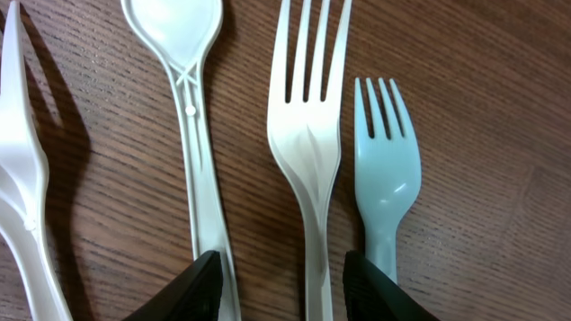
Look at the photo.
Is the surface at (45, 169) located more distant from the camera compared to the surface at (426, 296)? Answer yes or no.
No

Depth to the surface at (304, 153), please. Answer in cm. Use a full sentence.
The surface at (304, 153) has a depth from the camera of 10.2 cm.

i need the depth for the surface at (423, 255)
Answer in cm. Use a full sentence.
The surface at (423, 255) sits 12.1 cm from the camera.

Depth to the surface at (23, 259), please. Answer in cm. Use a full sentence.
Relative to the camera, the surface at (23, 259) sits at a depth of 8.3 cm.

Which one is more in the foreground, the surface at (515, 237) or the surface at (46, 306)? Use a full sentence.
Of the surface at (46, 306) and the surface at (515, 237), the one nearer the lens is the surface at (46, 306).

